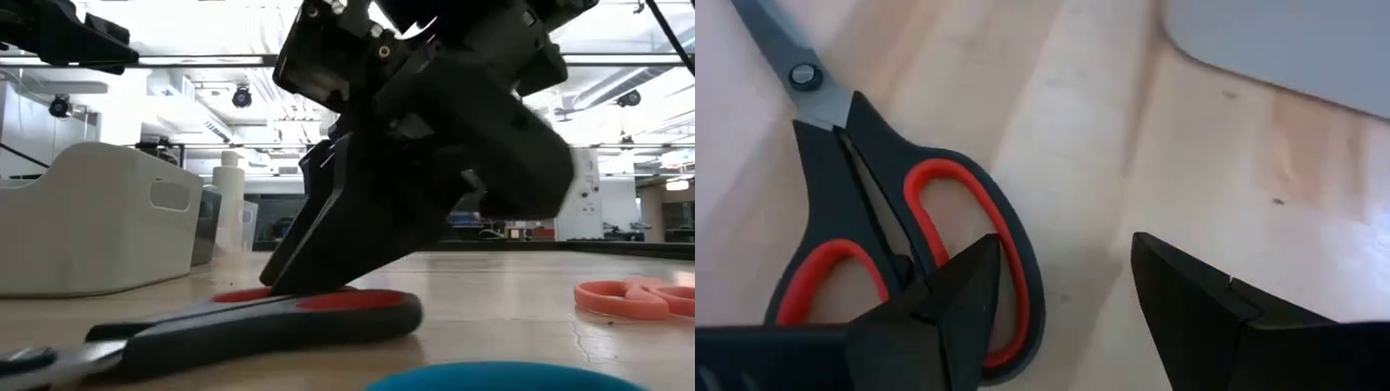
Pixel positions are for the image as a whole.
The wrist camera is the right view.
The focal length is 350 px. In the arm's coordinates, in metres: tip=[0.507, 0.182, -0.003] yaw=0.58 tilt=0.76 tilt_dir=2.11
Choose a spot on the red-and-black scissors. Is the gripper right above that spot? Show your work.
Red-and-black scissors: pixel (922, 225)
Where the gripper would land: (1074, 251)
Offset right in the image ≈ -0.046 m
Offset up in the image ≈ 0.006 m
Image right, in the arm's axes = (cos(yaw), sin(yaw)) = (cos(0.58), sin(0.58)) = (0.836, 0.548)
Image up, in the arm's axes = (-sin(yaw), cos(yaw)) = (-0.548, 0.836)
Move = offset right × image right + offset up × image up = -0.046 × (0.836, 0.548) + 0.006 × (-0.548, 0.836) = (-0.042, -0.020) m
Goal = tip + move = (0.507, 0.182) + (-0.042, -0.020) = (0.465, 0.162) m
Distance to move = √((-0.042)² + (-0.020)²) = 0.047 m
Lined up (within 0.02 m)? 0.047 ≥ 0.02, so no
